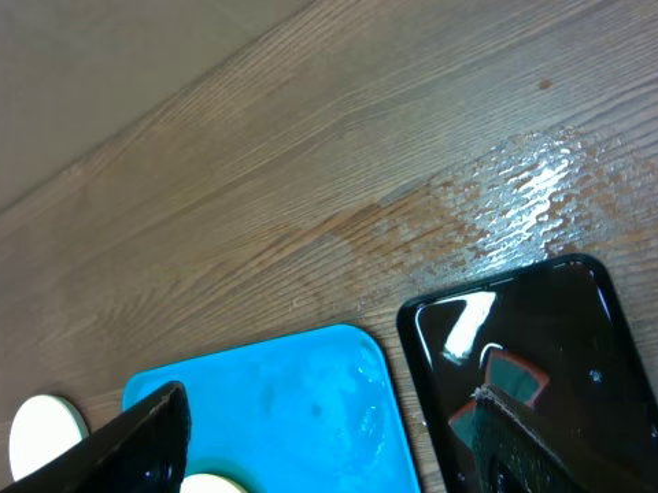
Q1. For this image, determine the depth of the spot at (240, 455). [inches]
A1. 21.9

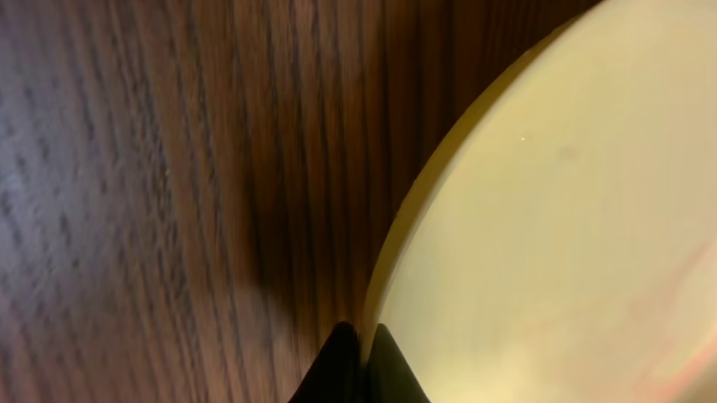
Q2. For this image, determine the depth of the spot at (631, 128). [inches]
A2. 4.6

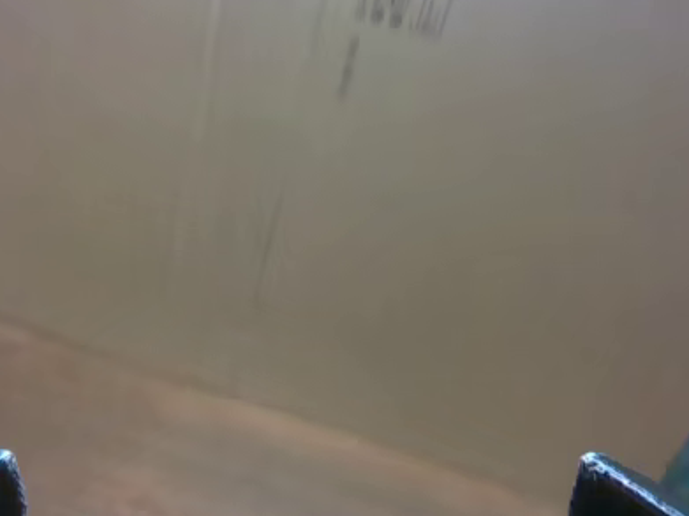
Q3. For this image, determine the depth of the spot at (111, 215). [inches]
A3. 34.5

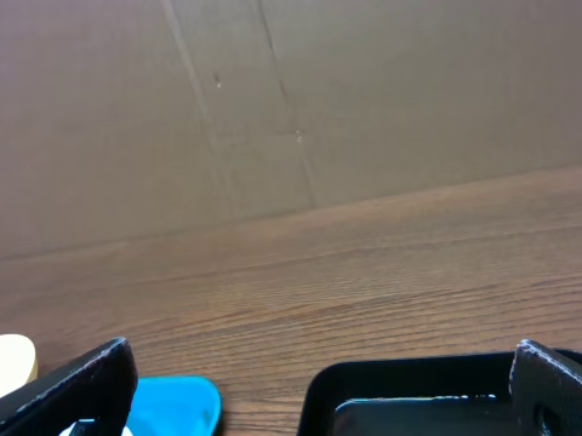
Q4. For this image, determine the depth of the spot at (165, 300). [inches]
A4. 21.1

